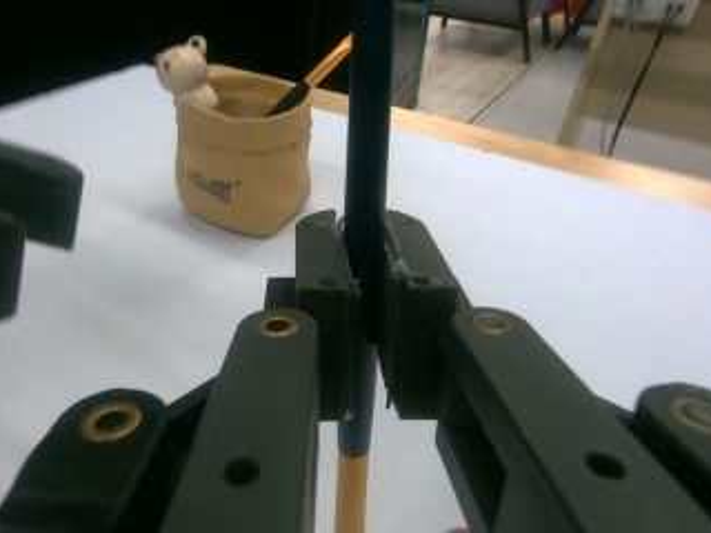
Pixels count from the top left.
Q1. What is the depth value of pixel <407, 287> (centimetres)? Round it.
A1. ~8 cm

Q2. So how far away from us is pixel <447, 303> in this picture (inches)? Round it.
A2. ~3 in

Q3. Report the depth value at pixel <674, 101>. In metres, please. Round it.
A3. ~1.31 m

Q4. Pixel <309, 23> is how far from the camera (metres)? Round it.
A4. ~1.34 m

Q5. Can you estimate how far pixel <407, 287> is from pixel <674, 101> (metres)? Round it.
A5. ~1.55 m

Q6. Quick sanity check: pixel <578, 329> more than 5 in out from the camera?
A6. yes

